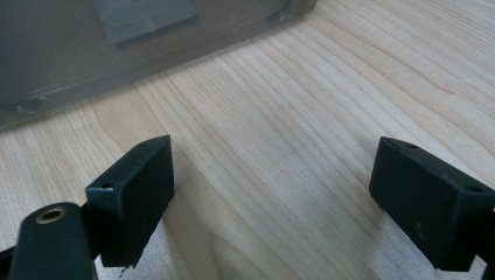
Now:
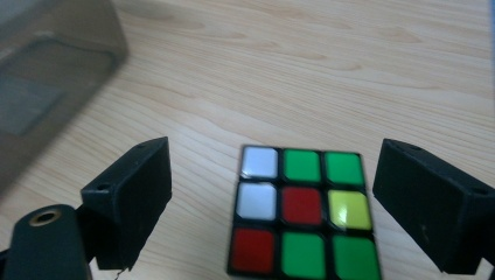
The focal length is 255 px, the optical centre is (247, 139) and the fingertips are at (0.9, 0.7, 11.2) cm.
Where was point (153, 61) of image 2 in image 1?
[378, 8]
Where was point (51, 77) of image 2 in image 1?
out of view
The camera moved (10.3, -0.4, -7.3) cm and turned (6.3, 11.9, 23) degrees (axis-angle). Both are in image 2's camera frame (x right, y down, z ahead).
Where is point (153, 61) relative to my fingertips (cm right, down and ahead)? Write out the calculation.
Same point in image 1: (378, 8)
Lens distortion: small
With the camera's turn undone = (378, 8) rotated by (-6.3, -11.9, -23) degrees = (265, 22)
Shift in x = 265 − 153 = 112 px
Pixels from centre = 265 − 247 = 18 px
Depth = (focal length × move right − pixels from centre × move ahead) ÷ shift = (255 × 10.3 − 18 × (-7.3)) ÷ 112 = (2626.5 − (-131.4)) ÷ 112 = 2757.9 ÷ 112 = 24.6 cm
Right of the camera = (x − centre x) × depth ÷ focal length = (153 − 247) × 24.6 ÷ 255 = -9.1 cm
Down from the camera = (y − centre y) × depth ÷ focal length = (61 − 139) × 24.6 ÷ 255 = -7.5 cm
Offset = (right, down, depth) − fingertips = (-9.1, -7.5, 24.6) − (0.9, 0.7, 11.2) = (-10.0, -8.2, 13.4) cm
Between the fingers? no
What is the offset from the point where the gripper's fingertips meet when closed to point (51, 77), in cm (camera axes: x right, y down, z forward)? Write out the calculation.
Same point in image 1: out of view, so can't triangulate
Estimated depth ≈ 23.6 cm
Right of the camera ≈ -18.3 cm
Down from the camera ≈ -5.8 cm
Offset = (right, down, depth) − fingertips = (-18.3, -5.8, 23.6) − (0.9, 0.7, 11.2) = (-19.2, -6.5, 12.4) cm
Between the fingers? no
